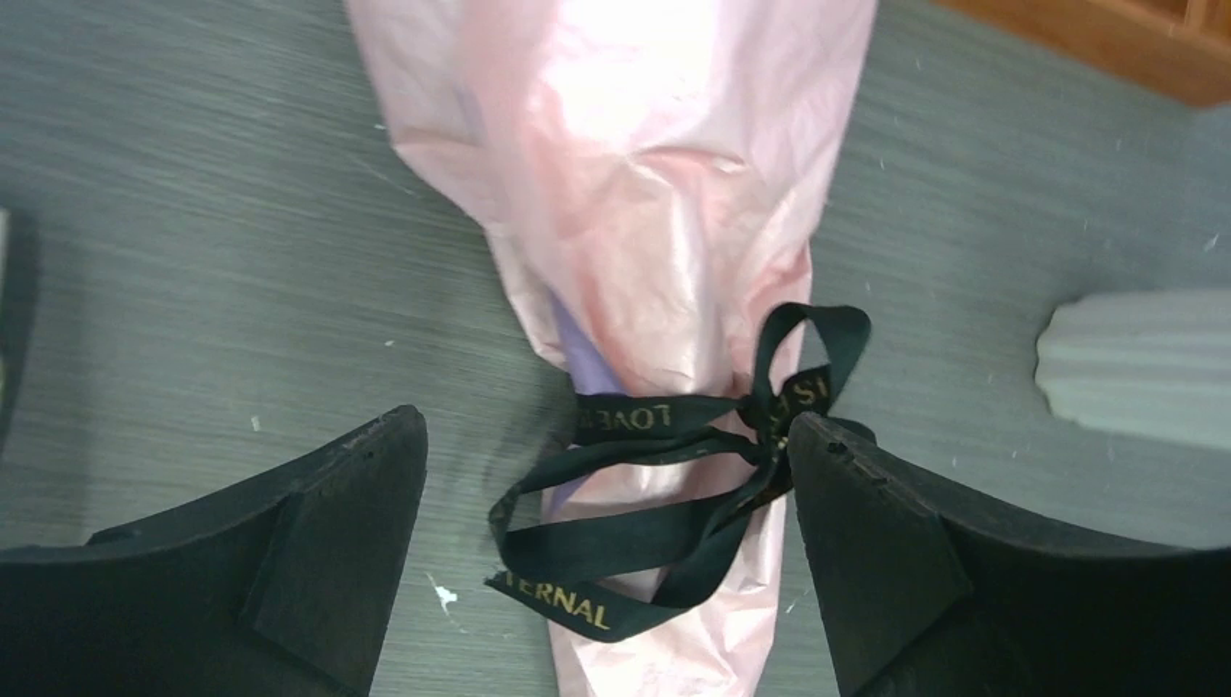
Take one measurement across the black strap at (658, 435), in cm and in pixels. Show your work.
Real size: about 8.1 cm
Edges: (603, 393), (755, 510)
Size in pixels = sqrt((755 - 603)^2 + (510 - 393)^2) = 192 px
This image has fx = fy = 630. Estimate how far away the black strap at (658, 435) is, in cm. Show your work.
Distance = focal length * real size / size in pixels = 630 * 8.1 / 192 = 26.6 cm
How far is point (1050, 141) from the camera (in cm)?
38.5
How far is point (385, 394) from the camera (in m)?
0.300
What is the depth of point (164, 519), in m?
0.085
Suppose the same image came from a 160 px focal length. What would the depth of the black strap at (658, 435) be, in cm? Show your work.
Distance = focal length * real size / size in pixels = 160 * 8.1 / 192 = 6.8 cm
